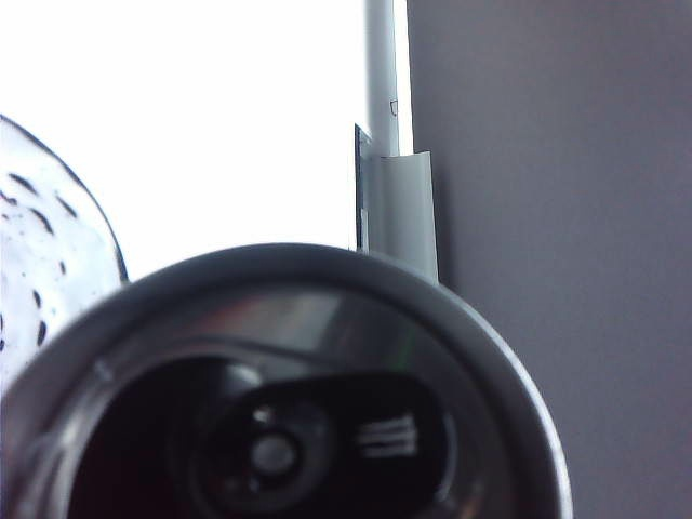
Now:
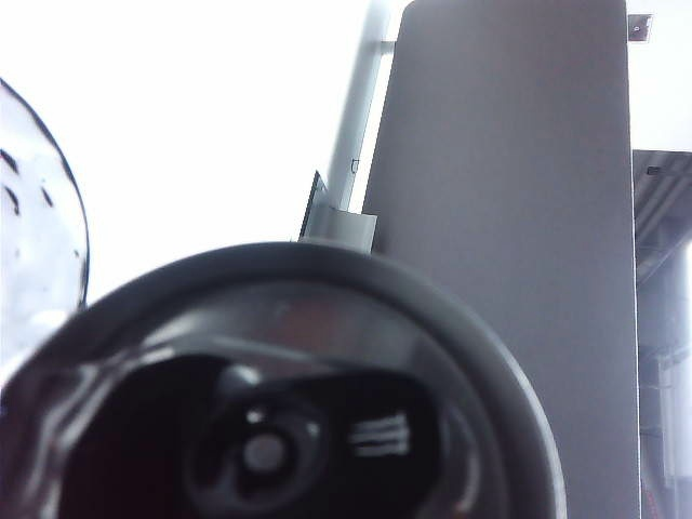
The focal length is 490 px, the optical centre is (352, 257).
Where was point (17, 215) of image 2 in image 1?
[51, 232]
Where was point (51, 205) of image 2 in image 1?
[74, 215]
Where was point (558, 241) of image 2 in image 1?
[633, 122]
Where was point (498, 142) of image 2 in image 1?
[541, 34]
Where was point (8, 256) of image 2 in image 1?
[56, 273]
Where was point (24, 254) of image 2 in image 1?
[68, 267]
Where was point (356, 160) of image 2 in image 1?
[394, 101]
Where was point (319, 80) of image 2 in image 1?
[334, 30]
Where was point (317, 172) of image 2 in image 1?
[356, 125]
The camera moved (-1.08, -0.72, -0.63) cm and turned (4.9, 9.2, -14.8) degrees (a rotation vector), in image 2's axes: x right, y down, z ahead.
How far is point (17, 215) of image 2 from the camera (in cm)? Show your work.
Match in image 1: (51, 232)
Lens distortion: small
With the camera's turn undone = (51, 232) rotated by (-4.9, -9.2, 14.8) degrees = (-53, 177)
Shift in x = -53 - 17 = -70 px
Pixels from centre = -53 - 352 = -405 px
Depth = (focal length × move right - pixels from centre × move ahead) / shift = (490 × (-1.08) - (-405) × (-0.63)) / (-70) = (-529.2 - 255.15) / (-70) = -784.35 / (-70) = 11.2 cm
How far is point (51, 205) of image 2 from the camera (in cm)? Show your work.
Match in image 1: (74, 215)
Lens distortion: small
With the camera's turn undone = (74, 215) rotated by (-4.9, -9.2, 14.8) degrees = (-19, 167)
Shift in x = -19 - 51 = -70 px
Pixels from centre = -19 - 352 = -371 px
Depth = (focal length × move right - pixels from centre × move ahead) / shift = (490 × (-1.08) - (-371) × (-0.63)) / (-70) = (-529.2 - 233.73) / (-70) = -762.93 / (-70) = 10.9 cm
